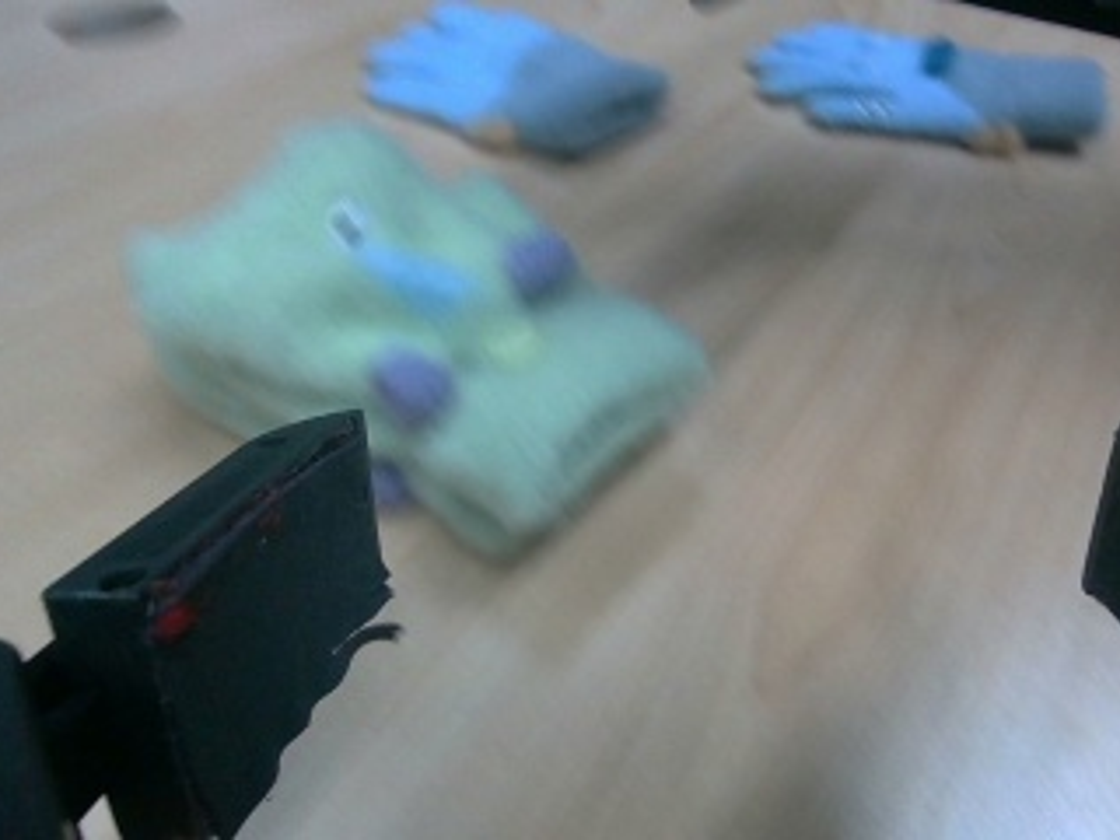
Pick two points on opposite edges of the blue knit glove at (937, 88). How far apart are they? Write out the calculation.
Actual span ≈ 13.7 cm
Opposite edges: (750, 65), (1104, 109)
Apparent span = √((1104 - 750)² + (109 - 65)²) = 357 px
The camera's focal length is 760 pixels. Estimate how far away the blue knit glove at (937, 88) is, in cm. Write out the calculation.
Distance from the camera = focal length × actual span / apparent span = 760 × 13.7 / 357 = 29.2 cm
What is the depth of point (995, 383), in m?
0.201
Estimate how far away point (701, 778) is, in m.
0.132
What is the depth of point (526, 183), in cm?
26.0
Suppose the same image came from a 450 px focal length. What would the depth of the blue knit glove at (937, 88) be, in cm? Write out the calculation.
Distance from the camera = focal length × actual span / apparent span = 450 × 13.7 / 357 = 17.3 cm
